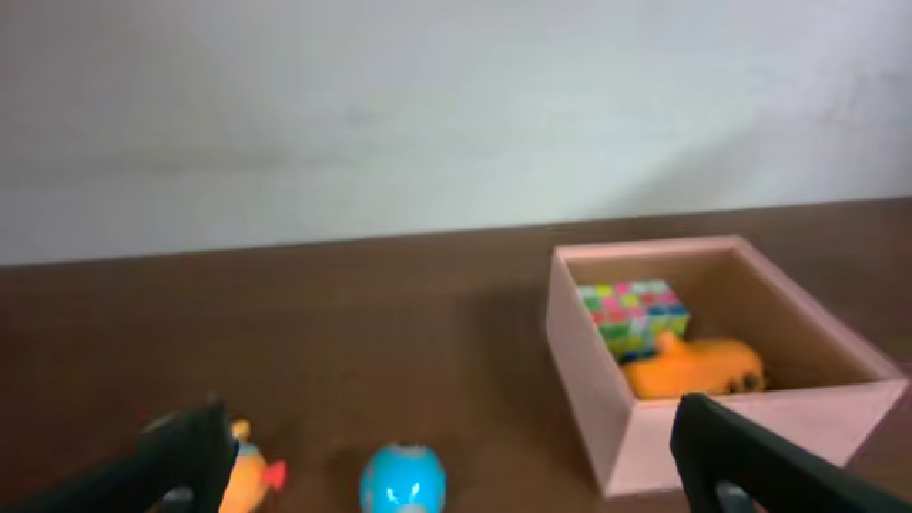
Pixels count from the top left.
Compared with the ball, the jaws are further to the right in the image.
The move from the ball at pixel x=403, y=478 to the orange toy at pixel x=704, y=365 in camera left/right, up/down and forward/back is 22.7 cm to the right, 5.7 cm up and 6.3 cm forward.
